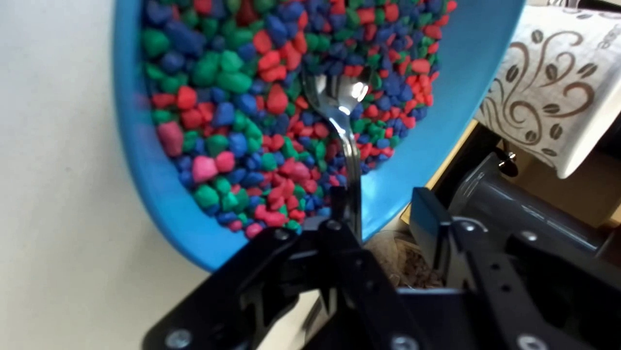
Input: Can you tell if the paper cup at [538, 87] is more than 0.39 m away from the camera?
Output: no
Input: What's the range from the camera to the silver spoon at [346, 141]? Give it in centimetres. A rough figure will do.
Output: I'd say 15 cm.
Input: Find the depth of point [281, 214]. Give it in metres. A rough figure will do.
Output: Estimated at 0.15 m.
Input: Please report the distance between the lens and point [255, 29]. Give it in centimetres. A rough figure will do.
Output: The camera is 11 cm from point [255, 29].
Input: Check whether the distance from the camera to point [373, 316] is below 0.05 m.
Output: no
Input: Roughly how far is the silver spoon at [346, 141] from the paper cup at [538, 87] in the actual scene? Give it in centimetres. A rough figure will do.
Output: Close to 10 cm.
